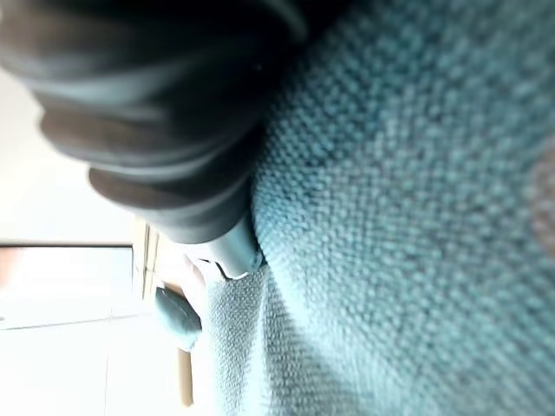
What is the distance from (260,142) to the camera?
0.07 metres

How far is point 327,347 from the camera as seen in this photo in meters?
0.08

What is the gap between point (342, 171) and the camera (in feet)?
0.20

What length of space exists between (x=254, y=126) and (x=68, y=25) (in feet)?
0.13

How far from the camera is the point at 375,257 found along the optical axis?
0.06 metres

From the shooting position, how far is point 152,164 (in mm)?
64

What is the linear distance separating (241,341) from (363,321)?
0.05 meters

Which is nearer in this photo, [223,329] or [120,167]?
[120,167]

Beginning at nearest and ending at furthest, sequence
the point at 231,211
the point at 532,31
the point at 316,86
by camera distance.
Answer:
the point at 532,31
the point at 316,86
the point at 231,211

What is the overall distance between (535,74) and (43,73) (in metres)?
0.08

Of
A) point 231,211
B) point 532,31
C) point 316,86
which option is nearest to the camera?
point 532,31

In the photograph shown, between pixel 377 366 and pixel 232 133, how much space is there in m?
0.07

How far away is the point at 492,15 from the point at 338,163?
0.110 feet

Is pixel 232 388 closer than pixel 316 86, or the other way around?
pixel 316 86

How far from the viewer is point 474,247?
1.98 inches

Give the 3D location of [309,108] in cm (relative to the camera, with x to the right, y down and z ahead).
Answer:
(1.0, -2.6, 6.2)

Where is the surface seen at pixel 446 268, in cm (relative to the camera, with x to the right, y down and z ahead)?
(3.5, 0.9, 5.3)

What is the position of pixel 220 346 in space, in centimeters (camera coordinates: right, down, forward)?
(-1.8, 5.1, 11.1)

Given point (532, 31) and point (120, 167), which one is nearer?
point (532, 31)

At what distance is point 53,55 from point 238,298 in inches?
3.29

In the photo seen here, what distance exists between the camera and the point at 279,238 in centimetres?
8.2

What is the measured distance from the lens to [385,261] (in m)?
0.06

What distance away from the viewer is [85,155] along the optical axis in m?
0.07
